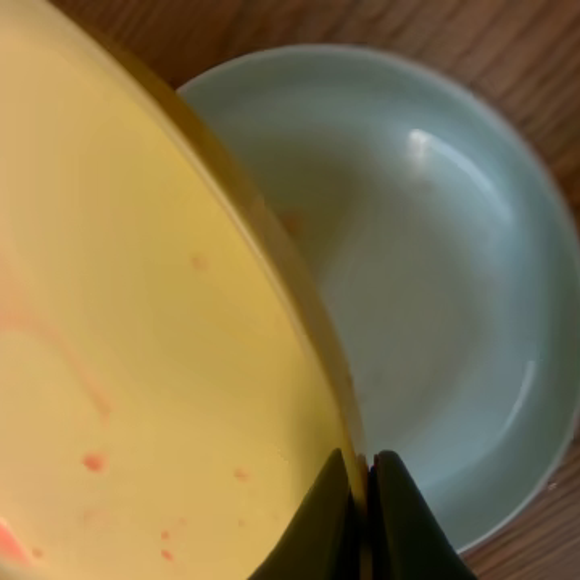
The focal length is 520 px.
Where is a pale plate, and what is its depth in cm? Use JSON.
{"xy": [408, 187], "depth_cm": 18.0}
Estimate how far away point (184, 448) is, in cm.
11.5
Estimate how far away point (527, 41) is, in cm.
16.6
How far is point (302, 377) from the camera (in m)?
0.094
